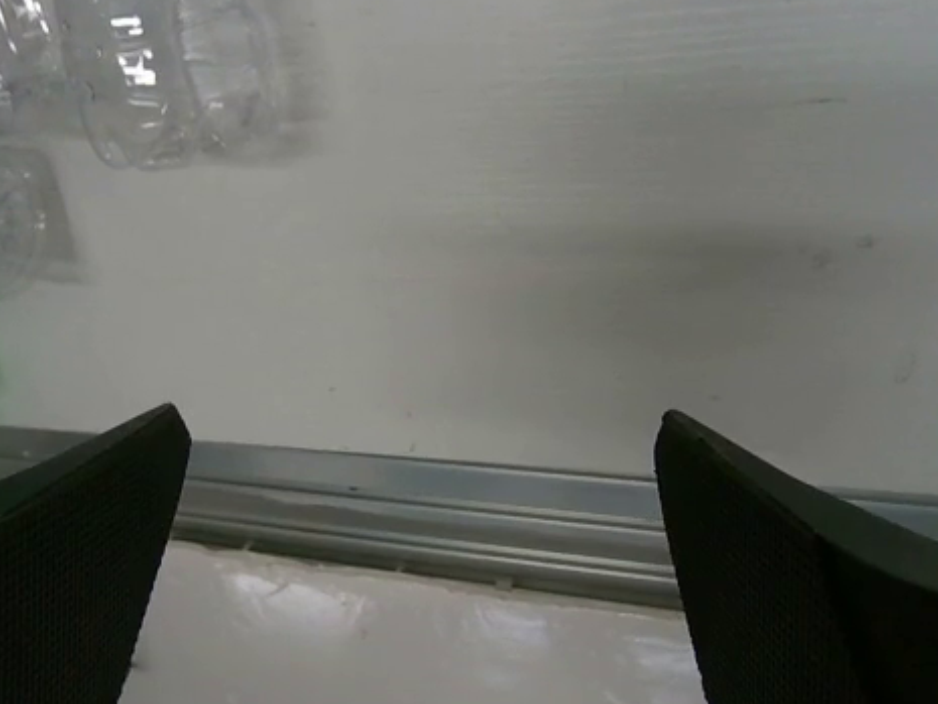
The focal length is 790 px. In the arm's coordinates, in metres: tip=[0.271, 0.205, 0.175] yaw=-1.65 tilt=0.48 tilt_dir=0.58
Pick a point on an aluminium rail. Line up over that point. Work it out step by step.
Aluminium rail: pixel (475, 515)
Where the gripper would land: (574, 170)
Offset right in the picture ≈ -0.034 m
Offset up in the picture ≈ -0.178 m
Picture right, in the arm's axes = (cos(yaw), sin(yaw)) = (cos(-1.65), sin(-1.65)) = (-0.079, -0.997)
Picture up, in the arm's axes = (-sin(yaw), cos(yaw)) = (0.997, -0.079)
Move = offset right * picture right + offset up * picture up = -0.034 * (-0.079, -0.997) + (-0.178) * (0.997, -0.079) = (-0.175, 0.048) m
Target = tip + move = (0.271, 0.205) + (-0.175, 0.048) = (0.096, 0.253) m
Distance to move = sqrt((-0.175)^2 + 0.048^2) = 0.181 m
Lined up to begin with (within 0.02 m)? 0.181 >= 0.02, so no
